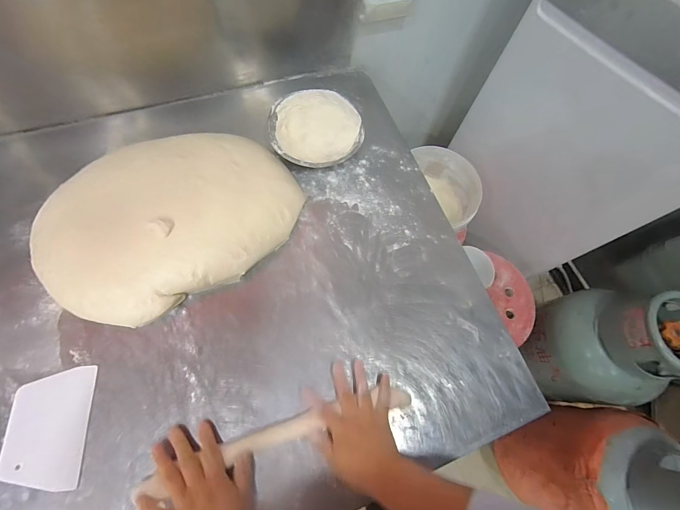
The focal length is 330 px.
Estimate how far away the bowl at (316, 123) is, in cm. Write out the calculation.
Endpoints: (268, 129), (364, 130)
True size ~ 18.5 cm
Size in the image = sqrt((364 - 268)**2 + (130 - 129)**2) = 96 px
Depth = focal length * true size / size in the image = 330 * 18.5 / 96 = 63.6 cm
